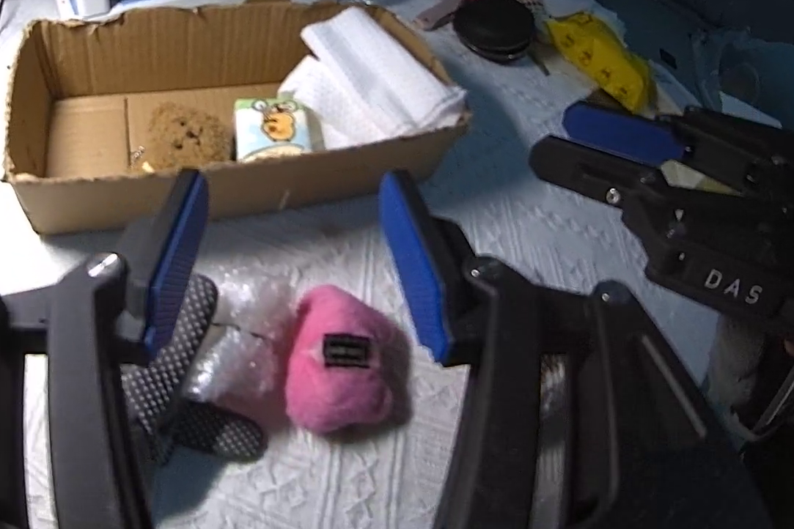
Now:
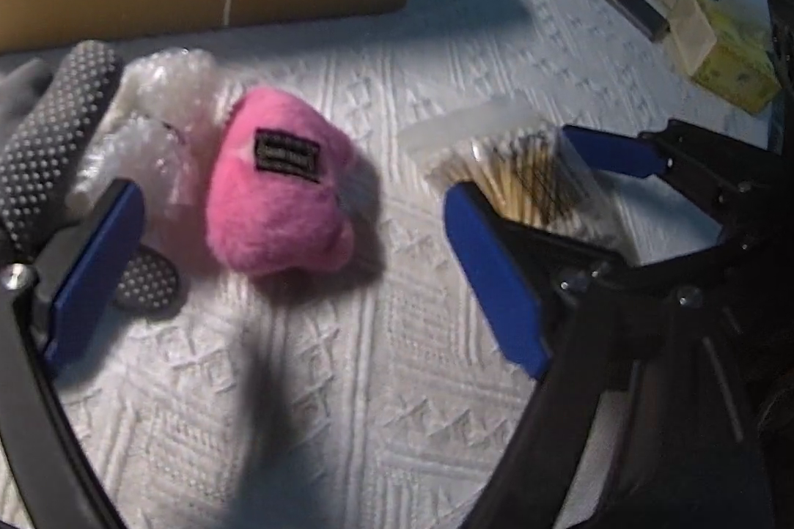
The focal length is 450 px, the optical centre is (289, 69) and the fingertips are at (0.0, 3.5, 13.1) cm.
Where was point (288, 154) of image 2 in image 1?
[347, 350]
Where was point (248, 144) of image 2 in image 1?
[318, 346]
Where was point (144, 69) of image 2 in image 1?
[233, 292]
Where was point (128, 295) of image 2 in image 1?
[226, 449]
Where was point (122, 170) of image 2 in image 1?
[224, 375]
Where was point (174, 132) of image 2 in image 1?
[260, 339]
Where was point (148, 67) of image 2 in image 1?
[235, 289]
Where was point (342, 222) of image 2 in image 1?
[385, 391]
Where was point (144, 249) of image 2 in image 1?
[236, 415]
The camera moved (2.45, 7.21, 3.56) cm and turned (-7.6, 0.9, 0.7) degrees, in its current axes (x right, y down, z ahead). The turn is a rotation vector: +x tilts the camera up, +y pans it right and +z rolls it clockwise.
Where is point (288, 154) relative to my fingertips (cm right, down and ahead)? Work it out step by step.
Same point in image 1: (347, 350)
Lens distortion: too large to triangulate
Estimated depth ≈ 14.9 cm
Right of the camera = (x − centre x) × depth / focal length = (288 − 289) × 14.9 / 450 = 0.0 cm
Down from the camera = (y − centre y) × depth / focal length = (154 − 69) × 14.9 / 450 = 2.8 cm
Offset = (right, down, depth) − fingertips = (0.0, 2.8, 14.9) − (0.0, 3.5, 13.1) = (0.0, -0.7, 1.8) cm
Between the fingers? no
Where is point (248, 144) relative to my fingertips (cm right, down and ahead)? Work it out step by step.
Same point in image 1: (318, 346)
Lens distortion: too large to triangulate
Estimated depth ≈ 14.7 cm
Right of the camera = (x − centre x) × depth / focal length = (248 − 289) × 14.7 / 450 = -1.3 cm
Down from the camera = (y − centre y) × depth / focal length = (144 − 69) × 14.7 / 450 = 2.5 cm
Offset = (right, down, depth) − fingertips = (-1.3, 2.5, 14.7) − (0.0, 3.5, 13.1) = (-1.3, -1.0, 1.6) cm
Between the fingers? no
